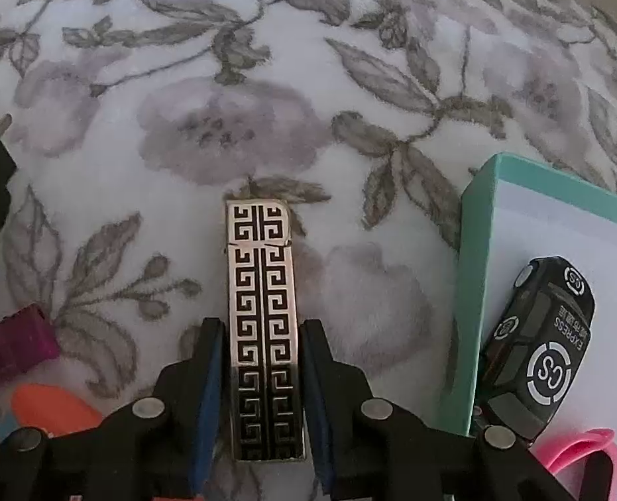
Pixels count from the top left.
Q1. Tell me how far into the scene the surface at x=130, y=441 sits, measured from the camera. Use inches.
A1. Looks like 2.5 in.

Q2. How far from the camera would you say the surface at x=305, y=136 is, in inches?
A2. About 6.1 in.

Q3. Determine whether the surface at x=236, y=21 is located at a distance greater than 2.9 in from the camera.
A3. yes

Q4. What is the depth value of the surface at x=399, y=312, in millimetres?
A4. About 135 mm.

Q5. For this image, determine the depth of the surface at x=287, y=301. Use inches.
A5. Estimated at 4.5 in.

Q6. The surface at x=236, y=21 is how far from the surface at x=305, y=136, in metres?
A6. Approximately 0.079 m.

